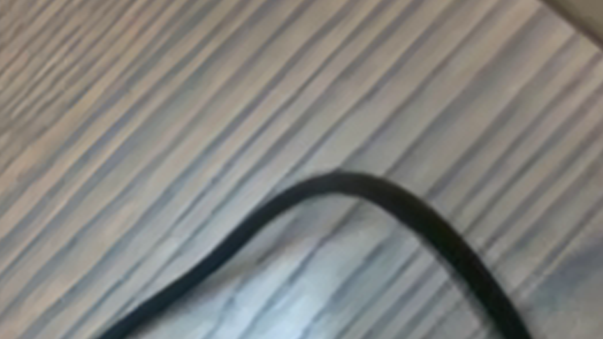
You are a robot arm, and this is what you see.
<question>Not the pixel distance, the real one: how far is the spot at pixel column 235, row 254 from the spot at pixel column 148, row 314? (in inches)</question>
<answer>1.2 in</answer>
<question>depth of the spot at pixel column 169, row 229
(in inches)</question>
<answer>7.9 in</answer>
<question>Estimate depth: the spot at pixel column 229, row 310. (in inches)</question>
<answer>7.6 in</answer>
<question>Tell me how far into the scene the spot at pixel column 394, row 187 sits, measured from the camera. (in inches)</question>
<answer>7.4 in</answer>
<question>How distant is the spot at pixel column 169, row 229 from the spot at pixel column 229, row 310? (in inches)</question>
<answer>1.1 in</answer>
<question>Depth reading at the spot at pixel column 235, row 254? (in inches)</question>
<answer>7.7 in</answer>
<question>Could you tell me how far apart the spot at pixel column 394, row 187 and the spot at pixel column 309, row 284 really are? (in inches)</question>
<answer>1.3 in</answer>
